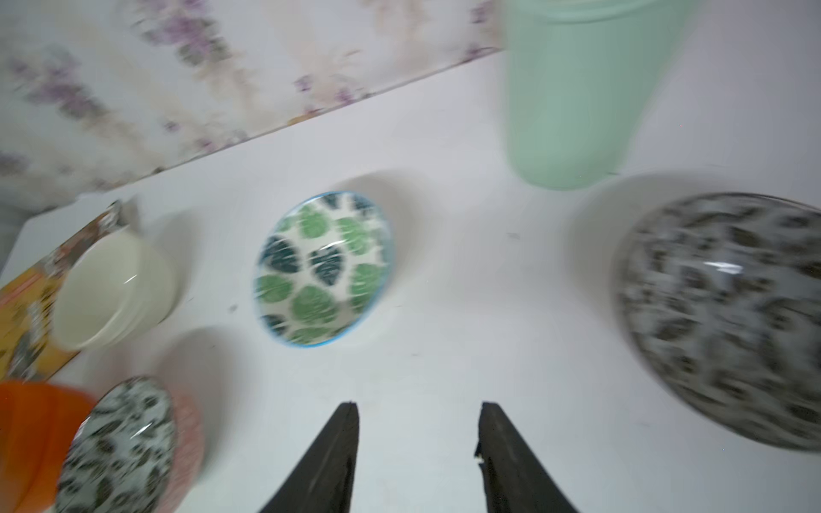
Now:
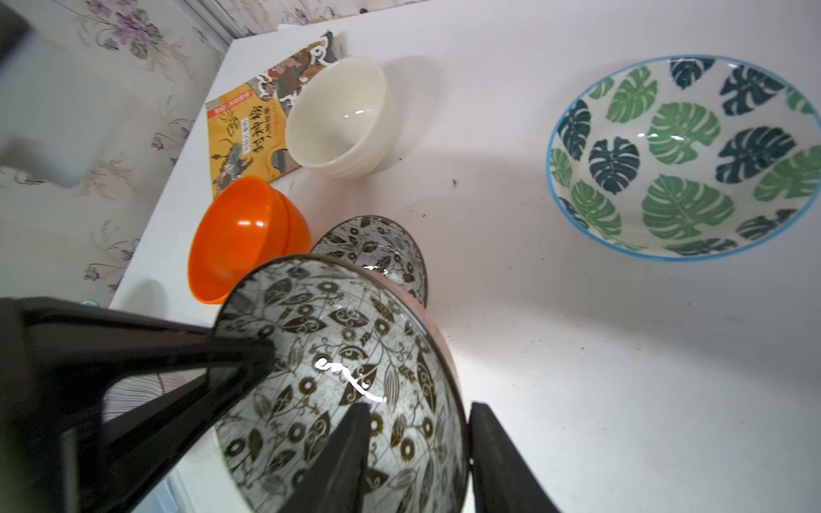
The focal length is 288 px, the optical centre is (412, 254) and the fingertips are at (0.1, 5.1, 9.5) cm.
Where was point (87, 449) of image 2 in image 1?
out of view
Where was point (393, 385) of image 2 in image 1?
out of view
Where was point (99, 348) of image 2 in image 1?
out of view
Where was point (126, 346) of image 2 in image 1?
out of view
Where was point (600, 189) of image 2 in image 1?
[323, 286]
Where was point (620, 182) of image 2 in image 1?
[331, 278]
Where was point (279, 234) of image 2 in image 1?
[35, 437]
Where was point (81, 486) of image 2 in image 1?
out of view
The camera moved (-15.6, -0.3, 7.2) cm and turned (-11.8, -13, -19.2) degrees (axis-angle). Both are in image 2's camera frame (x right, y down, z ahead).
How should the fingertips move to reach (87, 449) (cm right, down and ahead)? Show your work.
In image 1: out of view, so can't triangulate
Depth by eye ≈ 8.4 cm
Right of the camera ≈ -9.5 cm
Down from the camera ≈ 5.3 cm
From the fingertips = (right, down, depth) − fingertips = (-9.5, 5.3, 8.4) − (0.1, 5.1, 9.5) = (-9.6, 0.2, -1.1) cm
Between the fingers? no
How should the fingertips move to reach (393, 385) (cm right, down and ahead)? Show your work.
In image 1: out of view, so can't triangulate
Depth by eye ≈ 16.2 cm
Right of the camera ≈ -1.1 cm
Down from the camera ≈ 6.8 cm
From the fingertips = (right, down, depth) − fingertips = (-1.1, 6.8, 16.2) − (0.1, 5.1, 9.5) = (-1.2, 1.7, 6.7) cm
Between the fingers? no
